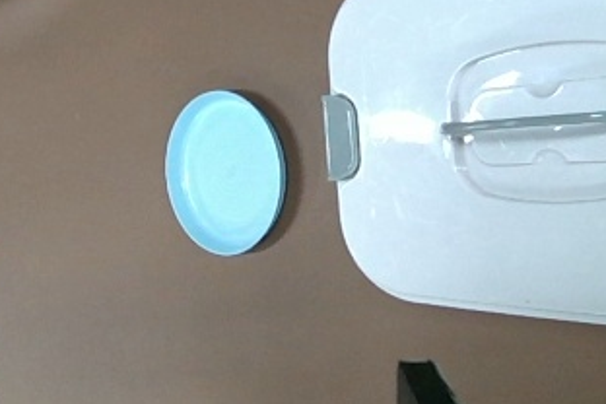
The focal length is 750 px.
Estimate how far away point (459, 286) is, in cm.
49.6
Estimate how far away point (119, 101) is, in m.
0.99
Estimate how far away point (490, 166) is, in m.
0.48
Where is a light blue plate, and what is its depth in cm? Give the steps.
Location: (224, 154)
Opposite edges: (225, 92), (225, 255)
Size in the image = 255 - 92 = 163 px
Real size: about 18.1 cm
Distance from the camera = focal length * real size / size in the image = 750 * 18.1 / 163 = 83.3 cm
